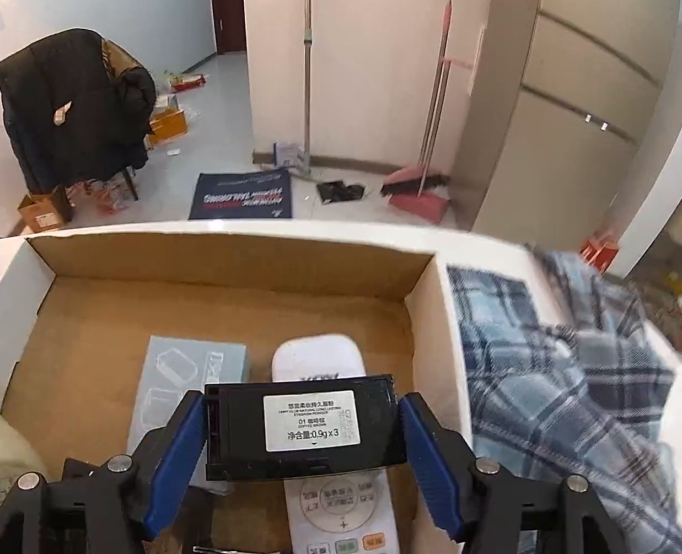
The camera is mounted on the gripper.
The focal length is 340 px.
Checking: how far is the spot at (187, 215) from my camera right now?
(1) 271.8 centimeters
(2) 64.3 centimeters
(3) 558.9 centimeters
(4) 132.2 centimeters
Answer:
4
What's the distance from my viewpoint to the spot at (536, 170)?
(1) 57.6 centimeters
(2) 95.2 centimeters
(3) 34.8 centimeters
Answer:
2
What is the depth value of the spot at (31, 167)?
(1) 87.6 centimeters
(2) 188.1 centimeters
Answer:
1
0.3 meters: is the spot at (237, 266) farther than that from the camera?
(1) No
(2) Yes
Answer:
1
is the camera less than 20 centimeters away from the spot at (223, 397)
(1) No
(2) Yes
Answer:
2
